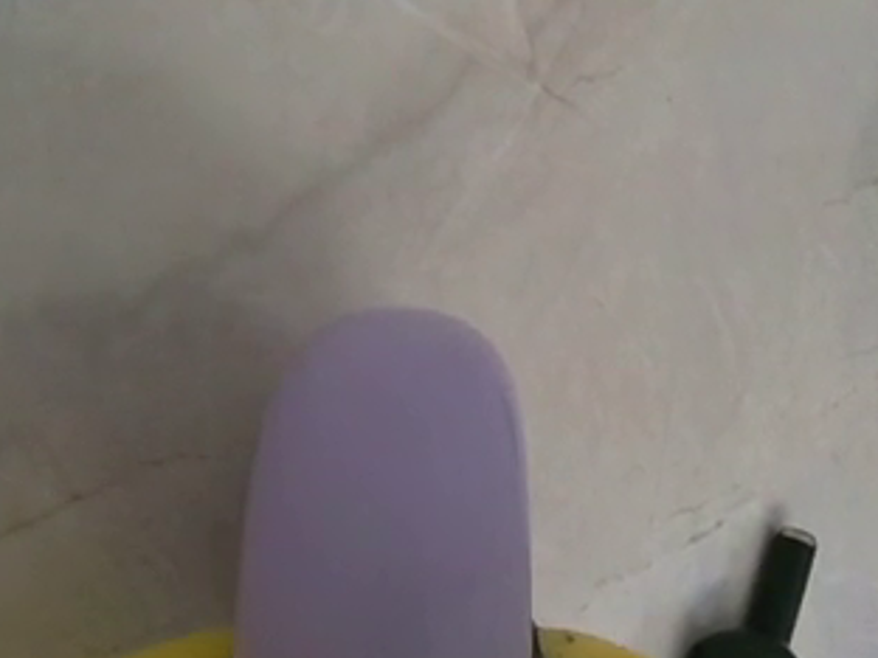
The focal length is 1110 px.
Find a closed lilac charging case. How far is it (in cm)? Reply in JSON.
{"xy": [381, 589], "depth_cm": 6.8}
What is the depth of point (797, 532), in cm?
16.5
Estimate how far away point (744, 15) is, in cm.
15.3
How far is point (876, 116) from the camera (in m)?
0.18
